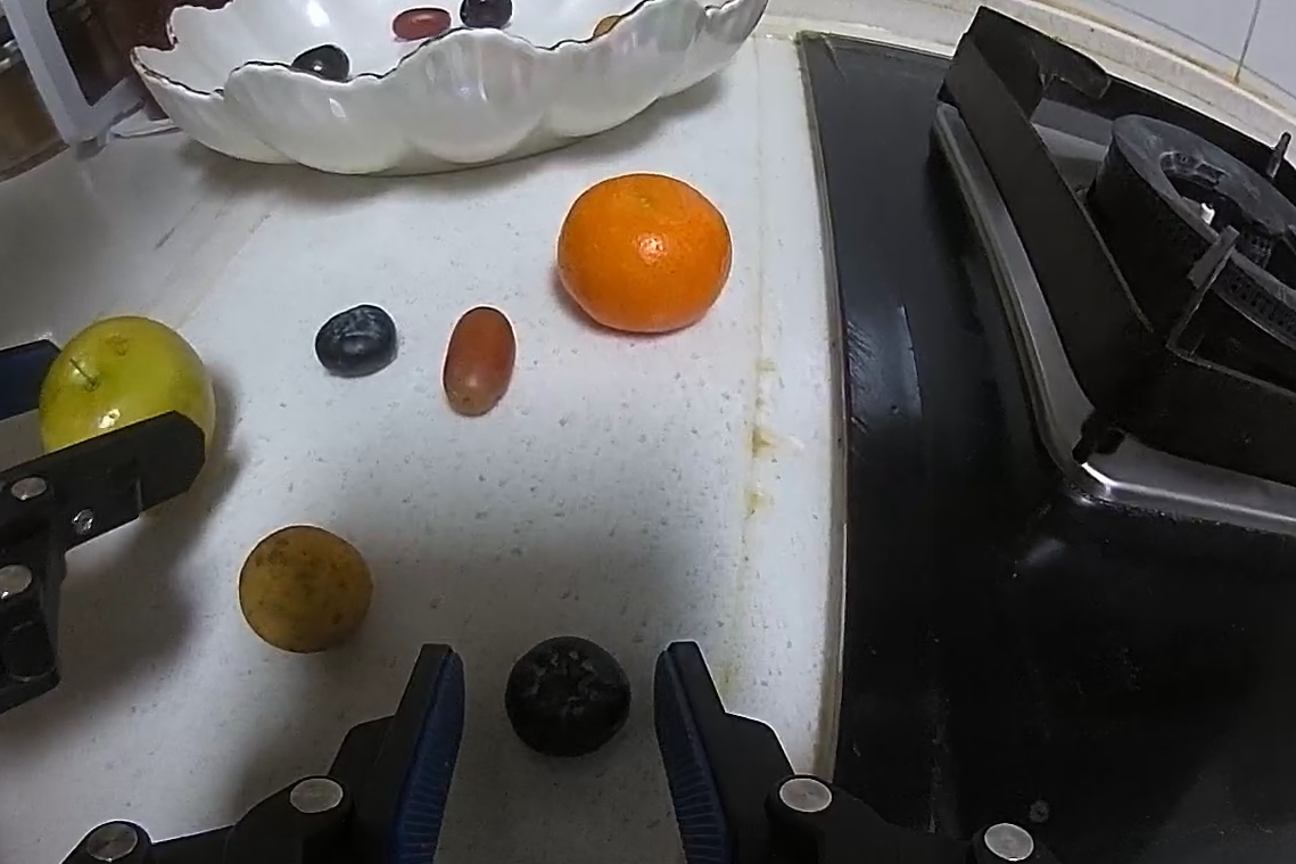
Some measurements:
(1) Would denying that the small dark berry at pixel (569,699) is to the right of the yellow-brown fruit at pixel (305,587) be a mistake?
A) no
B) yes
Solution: B
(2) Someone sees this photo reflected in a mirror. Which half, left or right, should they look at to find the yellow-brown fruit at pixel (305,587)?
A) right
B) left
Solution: A
